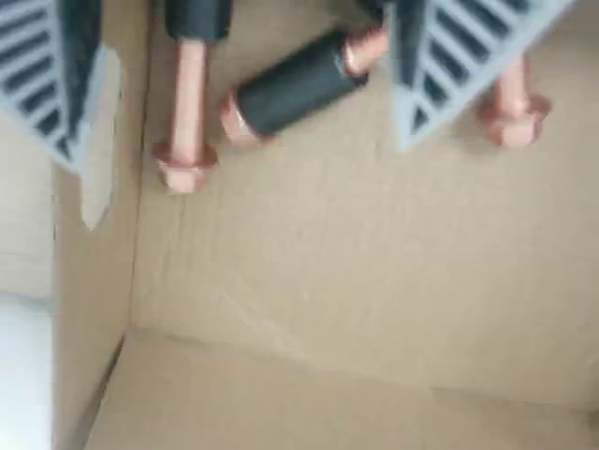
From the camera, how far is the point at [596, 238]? 7.2 in.
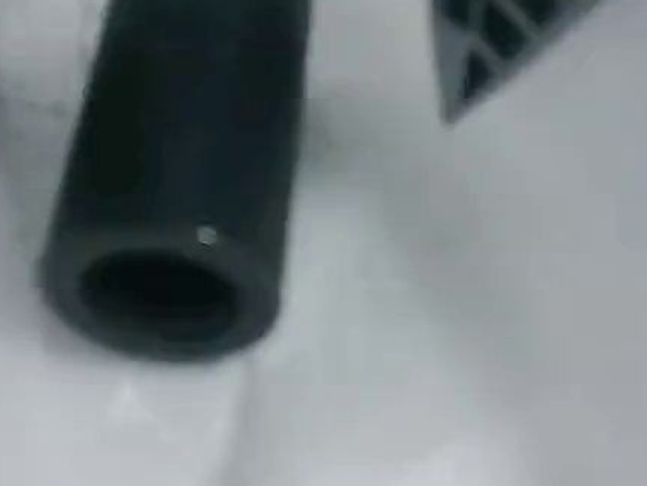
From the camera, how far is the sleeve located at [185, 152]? 2.8 in.
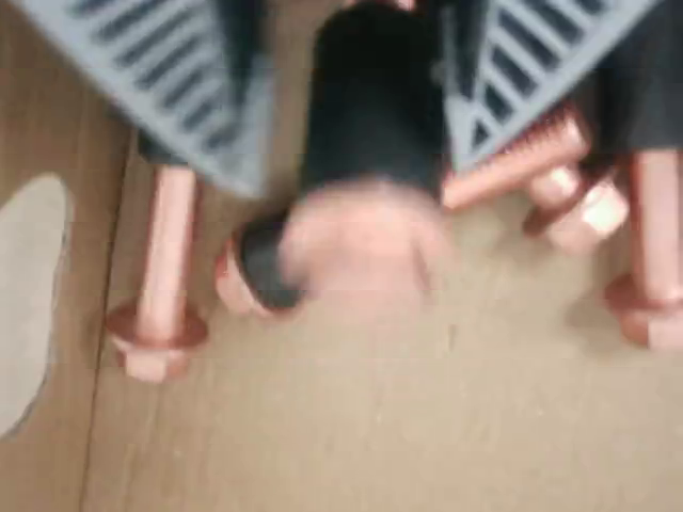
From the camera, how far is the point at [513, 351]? 5.5 in.
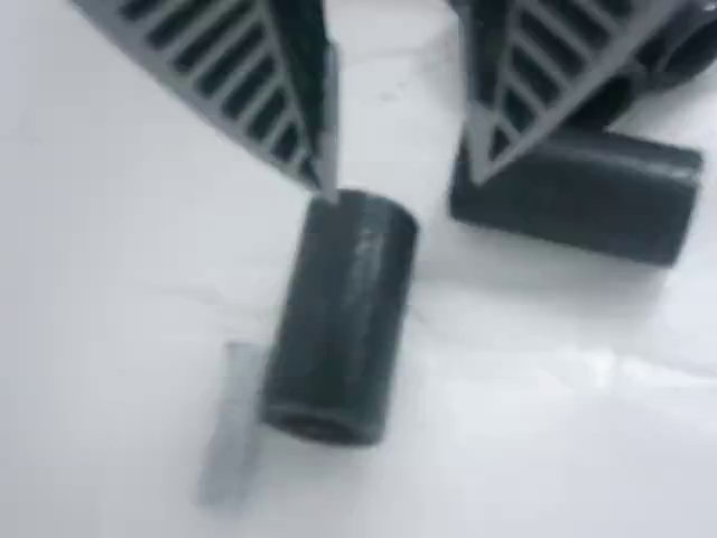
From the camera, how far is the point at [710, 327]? 7.2 in.
